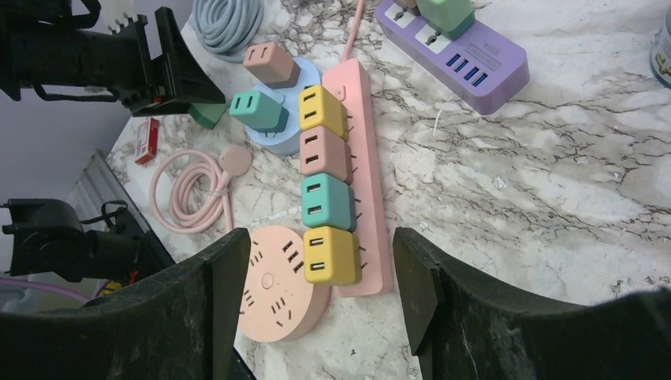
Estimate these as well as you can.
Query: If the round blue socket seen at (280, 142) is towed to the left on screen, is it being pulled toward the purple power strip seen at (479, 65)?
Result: No
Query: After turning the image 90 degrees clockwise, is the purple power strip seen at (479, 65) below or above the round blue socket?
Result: Below
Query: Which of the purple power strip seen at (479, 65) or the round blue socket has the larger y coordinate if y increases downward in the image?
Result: The round blue socket
